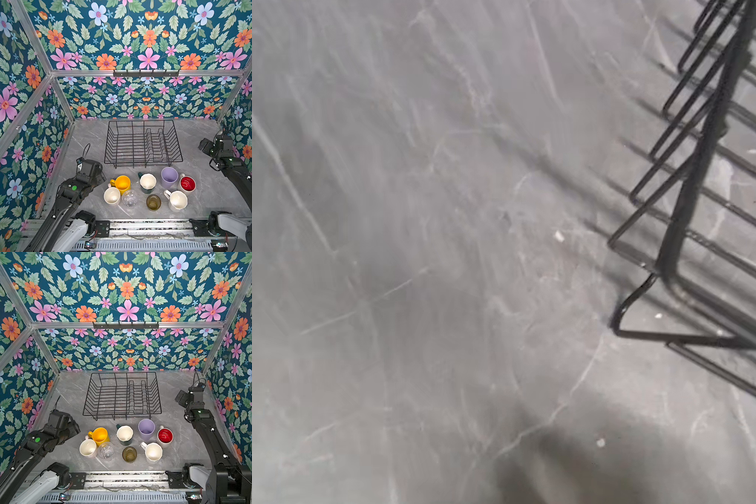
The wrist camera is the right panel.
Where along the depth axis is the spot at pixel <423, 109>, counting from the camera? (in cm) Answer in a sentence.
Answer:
The spot at pixel <423, 109> has a depth from the camera of 26 centimeters.
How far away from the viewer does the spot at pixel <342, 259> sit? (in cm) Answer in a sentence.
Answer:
From where the picture was taken, the spot at pixel <342, 259> is about 23 centimeters away.
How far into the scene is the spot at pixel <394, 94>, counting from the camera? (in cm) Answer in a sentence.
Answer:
The distance between the lens and the spot at pixel <394, 94> is 26 centimeters.
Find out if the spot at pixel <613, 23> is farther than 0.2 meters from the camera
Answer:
yes
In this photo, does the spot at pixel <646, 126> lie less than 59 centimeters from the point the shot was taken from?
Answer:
yes
